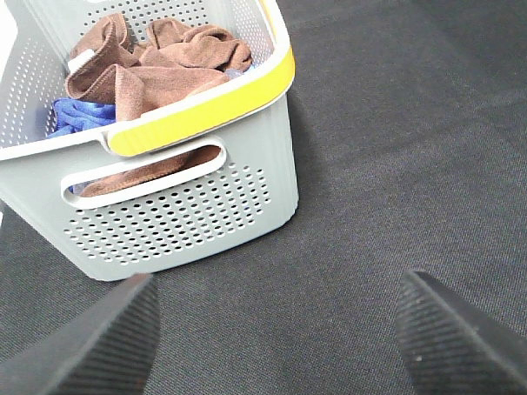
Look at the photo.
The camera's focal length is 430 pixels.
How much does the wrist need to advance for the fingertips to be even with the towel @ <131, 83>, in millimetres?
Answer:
307
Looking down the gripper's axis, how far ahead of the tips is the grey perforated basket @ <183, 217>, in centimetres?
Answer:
23.9
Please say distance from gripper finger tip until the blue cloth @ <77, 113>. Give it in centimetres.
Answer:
44.4
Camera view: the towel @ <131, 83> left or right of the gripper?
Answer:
left
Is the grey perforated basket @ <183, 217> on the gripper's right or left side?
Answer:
left
